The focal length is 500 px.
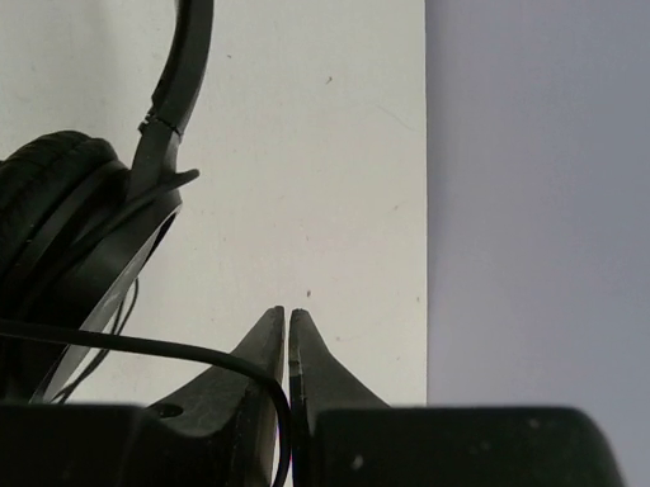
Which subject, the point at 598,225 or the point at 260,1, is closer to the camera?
the point at 260,1

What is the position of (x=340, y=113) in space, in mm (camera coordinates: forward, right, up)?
(492, 15, 127)

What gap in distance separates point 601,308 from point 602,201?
0.373 feet

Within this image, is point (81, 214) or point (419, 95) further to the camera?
point (419, 95)

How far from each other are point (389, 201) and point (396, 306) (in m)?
0.13

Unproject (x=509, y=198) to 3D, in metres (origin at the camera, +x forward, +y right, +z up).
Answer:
(0.568, 0.207, 0.050)

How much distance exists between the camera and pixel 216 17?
0.38m

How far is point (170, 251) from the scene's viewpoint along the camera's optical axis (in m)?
0.37

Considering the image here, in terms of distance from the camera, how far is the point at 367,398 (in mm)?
80

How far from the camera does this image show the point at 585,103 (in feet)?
1.63

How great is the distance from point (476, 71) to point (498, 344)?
0.32 metres

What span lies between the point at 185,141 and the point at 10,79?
0.390ft

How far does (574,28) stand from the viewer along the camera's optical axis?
1.607 ft

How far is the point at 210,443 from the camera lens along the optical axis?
1.70 inches

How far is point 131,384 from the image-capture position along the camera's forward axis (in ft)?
1.18

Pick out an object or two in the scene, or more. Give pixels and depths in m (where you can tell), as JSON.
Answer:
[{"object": "earcup", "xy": [39, 250], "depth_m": 0.109}, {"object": "thin cord", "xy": [92, 335]}]

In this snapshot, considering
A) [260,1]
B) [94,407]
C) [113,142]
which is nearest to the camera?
[94,407]

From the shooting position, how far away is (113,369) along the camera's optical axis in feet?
1.14
